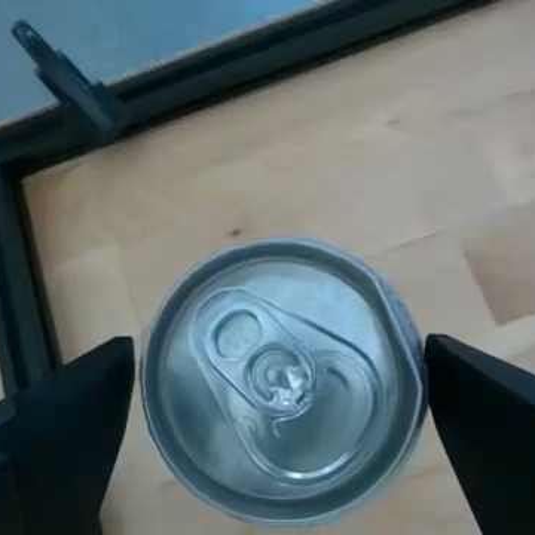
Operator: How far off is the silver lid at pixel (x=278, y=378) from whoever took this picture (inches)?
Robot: about 3.9 in
